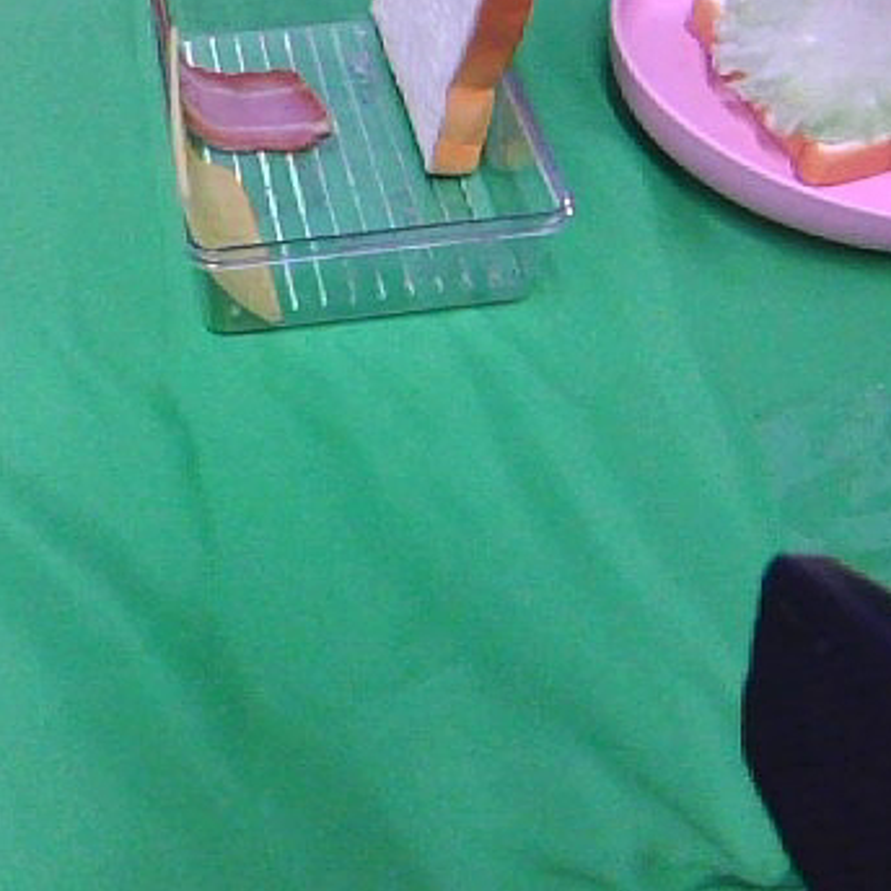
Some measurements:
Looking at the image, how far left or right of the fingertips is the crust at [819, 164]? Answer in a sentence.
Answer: That's 8.7in right.
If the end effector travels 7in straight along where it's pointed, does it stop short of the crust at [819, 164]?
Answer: Yes
